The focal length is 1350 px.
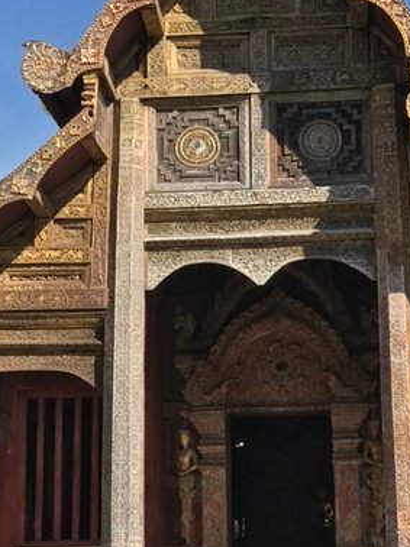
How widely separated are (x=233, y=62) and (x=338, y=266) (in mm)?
2677

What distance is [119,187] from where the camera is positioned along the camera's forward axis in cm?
1157

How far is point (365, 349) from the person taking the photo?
13284 mm

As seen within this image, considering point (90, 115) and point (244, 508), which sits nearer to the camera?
point (90, 115)

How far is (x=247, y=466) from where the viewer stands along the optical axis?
1380cm

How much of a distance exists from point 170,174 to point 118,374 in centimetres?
181

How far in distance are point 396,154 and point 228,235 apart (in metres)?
1.58

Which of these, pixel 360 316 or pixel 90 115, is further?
pixel 360 316

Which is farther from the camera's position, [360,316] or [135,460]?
[360,316]

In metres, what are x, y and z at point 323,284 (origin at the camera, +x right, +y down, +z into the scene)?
(1.18, 0.11, 13.38)

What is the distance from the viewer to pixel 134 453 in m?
11.1

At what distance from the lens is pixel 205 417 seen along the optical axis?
13335 mm

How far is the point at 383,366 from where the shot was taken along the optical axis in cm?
1104

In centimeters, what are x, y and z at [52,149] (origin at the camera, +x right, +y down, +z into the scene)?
(-125, -102, 1115)

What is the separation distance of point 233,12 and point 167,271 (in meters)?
2.46

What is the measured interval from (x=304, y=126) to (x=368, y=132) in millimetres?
555

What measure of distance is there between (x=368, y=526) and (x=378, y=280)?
9.74 feet

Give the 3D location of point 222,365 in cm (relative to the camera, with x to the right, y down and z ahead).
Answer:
(17, 91, 1337)

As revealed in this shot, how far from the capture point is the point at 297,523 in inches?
535

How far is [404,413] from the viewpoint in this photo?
10845mm

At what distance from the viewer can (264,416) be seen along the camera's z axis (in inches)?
531
